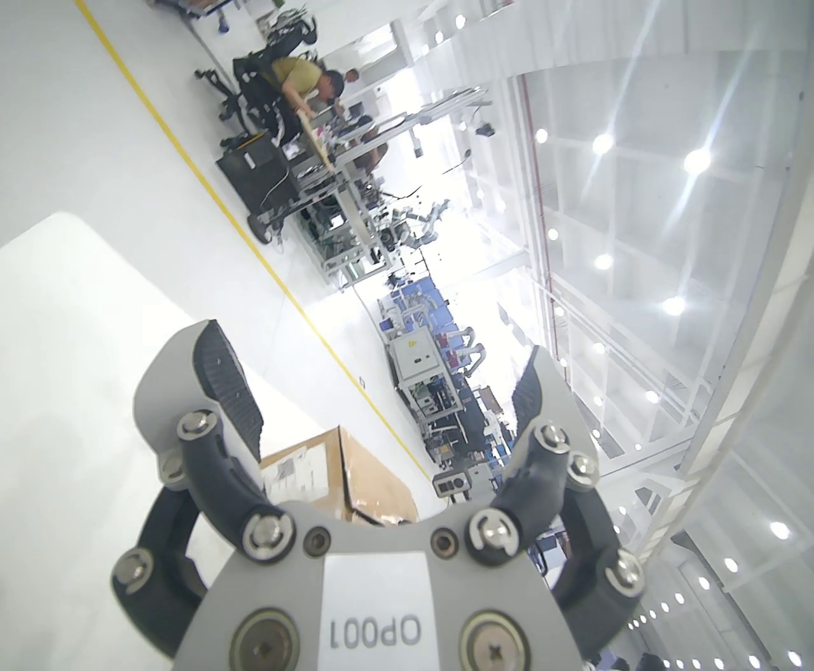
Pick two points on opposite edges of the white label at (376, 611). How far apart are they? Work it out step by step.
Actual span ≈ 1.9 cm
Edges: (322, 611), (434, 611)
Span in pixels = 434 - 322 = 112 px
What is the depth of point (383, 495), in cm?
48.2
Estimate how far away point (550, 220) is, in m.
5.17
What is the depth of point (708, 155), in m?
2.41
